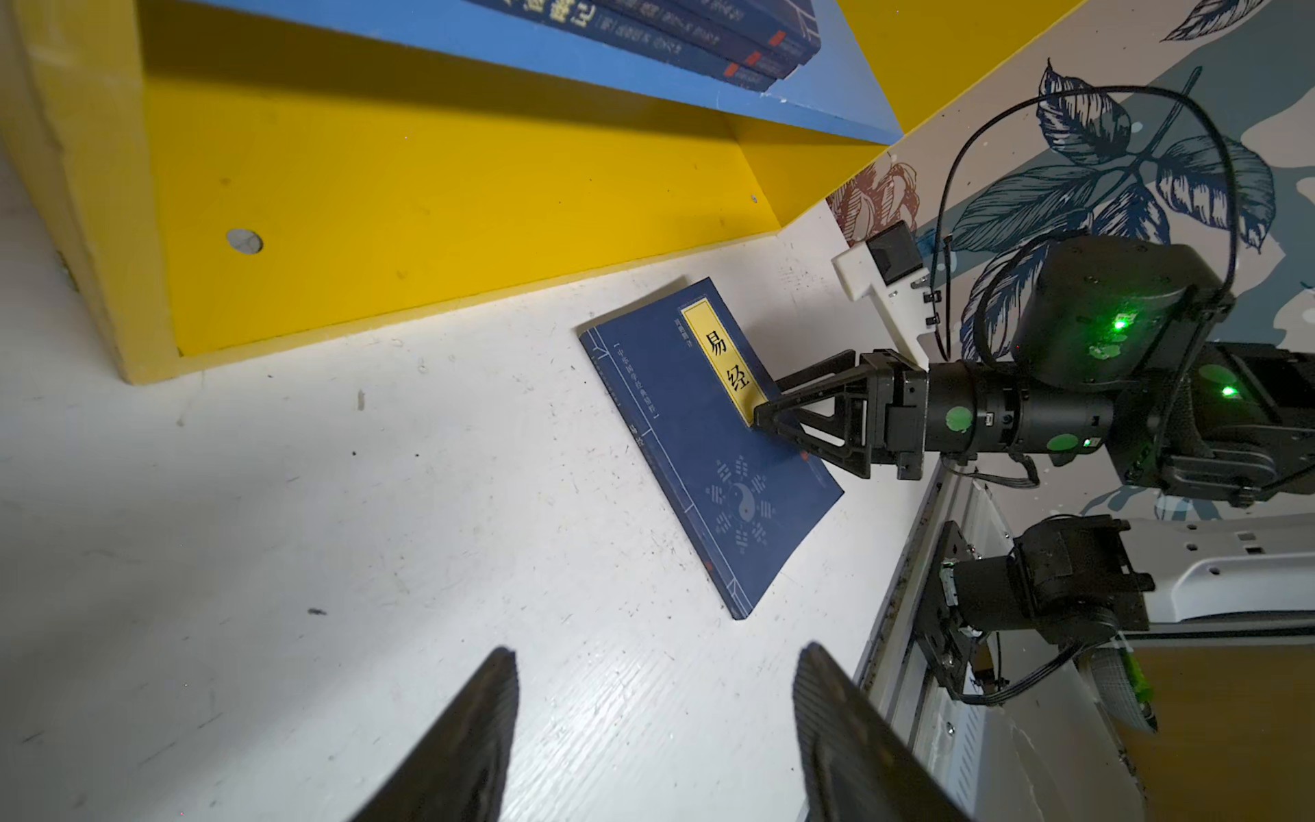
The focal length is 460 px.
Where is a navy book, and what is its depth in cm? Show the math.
Position in the image: (687, 381)
Endpoints: (649, 304), (788, 556)
Span in the image = √((788 - 649)² + (556 - 304)²) = 288 px
Physical span ≈ 18.6 cm
Depth = focal length · physical span / span in the image = 460 · 18.6 / 288 = 29.7 cm
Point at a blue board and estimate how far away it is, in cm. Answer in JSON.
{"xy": [829, 98], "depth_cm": 27.1}
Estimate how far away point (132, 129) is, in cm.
7.8
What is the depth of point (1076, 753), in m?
0.570
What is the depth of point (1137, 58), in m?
0.496
